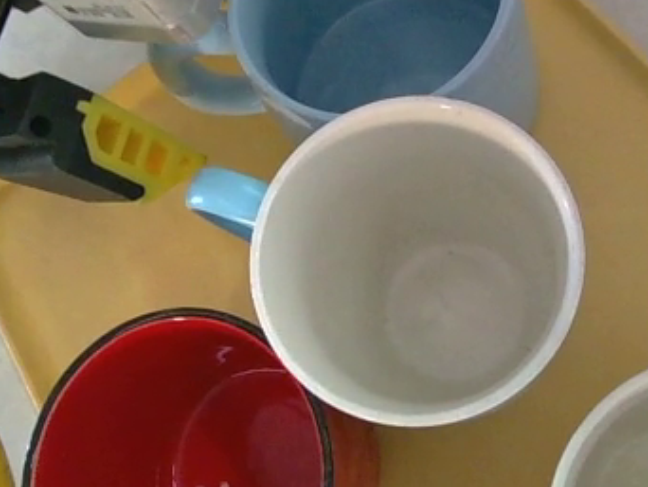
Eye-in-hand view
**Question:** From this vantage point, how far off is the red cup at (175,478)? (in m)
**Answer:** 0.280 m.

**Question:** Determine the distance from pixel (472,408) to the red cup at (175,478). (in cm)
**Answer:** 15.0 cm.

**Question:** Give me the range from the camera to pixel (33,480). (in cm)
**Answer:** 21.3 cm.

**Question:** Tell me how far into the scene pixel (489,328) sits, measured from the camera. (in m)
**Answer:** 0.267 m.

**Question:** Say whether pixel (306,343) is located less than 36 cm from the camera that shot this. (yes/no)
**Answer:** Yes.

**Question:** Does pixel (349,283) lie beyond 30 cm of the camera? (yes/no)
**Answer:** No.

